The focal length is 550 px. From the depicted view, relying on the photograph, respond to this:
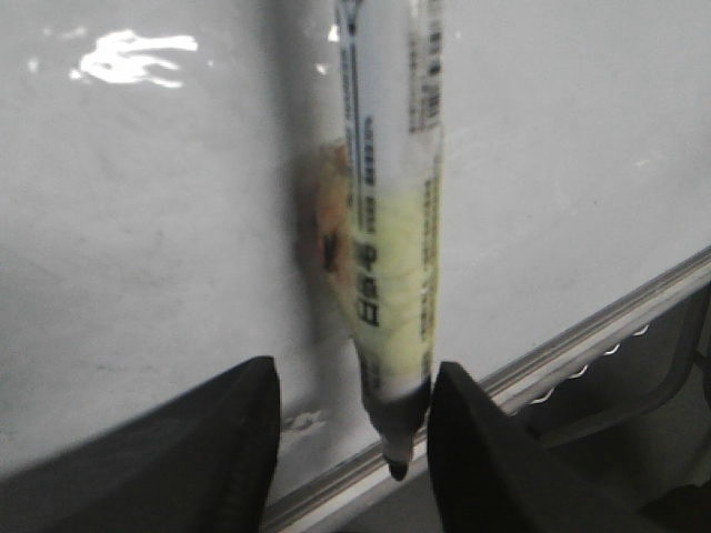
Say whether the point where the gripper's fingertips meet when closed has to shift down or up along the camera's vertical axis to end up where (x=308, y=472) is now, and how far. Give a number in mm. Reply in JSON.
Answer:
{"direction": "down", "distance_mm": 30}

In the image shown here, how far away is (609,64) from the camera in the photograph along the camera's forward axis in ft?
0.526

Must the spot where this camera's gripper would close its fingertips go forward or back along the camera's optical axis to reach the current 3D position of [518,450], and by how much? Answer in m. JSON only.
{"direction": "back", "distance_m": 0.036}

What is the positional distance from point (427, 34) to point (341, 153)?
1.61 inches

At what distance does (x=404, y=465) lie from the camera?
12.7 centimetres

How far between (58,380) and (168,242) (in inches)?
1.25

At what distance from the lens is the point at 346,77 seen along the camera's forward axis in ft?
0.264

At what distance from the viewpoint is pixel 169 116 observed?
94 mm

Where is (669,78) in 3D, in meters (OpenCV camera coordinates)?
(0.103, -0.055, 0.182)

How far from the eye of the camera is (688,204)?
230mm

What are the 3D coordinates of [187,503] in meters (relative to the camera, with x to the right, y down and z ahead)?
(-0.020, 0.030, 0.065)

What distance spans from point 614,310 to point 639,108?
85 mm

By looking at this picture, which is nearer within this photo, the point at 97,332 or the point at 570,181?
the point at 97,332

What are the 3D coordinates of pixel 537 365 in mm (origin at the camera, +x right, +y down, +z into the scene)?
(65, 44, 199)

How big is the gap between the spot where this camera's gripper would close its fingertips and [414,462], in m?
0.064

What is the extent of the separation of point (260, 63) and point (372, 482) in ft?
0.405

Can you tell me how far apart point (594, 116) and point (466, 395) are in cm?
11.0

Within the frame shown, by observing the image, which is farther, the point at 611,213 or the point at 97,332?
the point at 611,213

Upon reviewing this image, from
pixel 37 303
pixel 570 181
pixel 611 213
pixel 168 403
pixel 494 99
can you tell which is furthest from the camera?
pixel 611 213

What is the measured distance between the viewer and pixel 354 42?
0.249 feet

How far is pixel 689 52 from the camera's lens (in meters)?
0.183

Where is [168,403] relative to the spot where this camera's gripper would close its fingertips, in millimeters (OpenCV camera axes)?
(-39, 1, 1)

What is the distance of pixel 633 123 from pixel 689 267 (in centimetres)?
10.7

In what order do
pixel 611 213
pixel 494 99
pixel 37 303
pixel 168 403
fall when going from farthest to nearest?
pixel 611 213
pixel 494 99
pixel 168 403
pixel 37 303

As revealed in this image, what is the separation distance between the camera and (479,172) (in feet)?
0.479

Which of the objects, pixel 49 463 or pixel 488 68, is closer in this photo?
pixel 49 463

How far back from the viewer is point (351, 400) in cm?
15.2
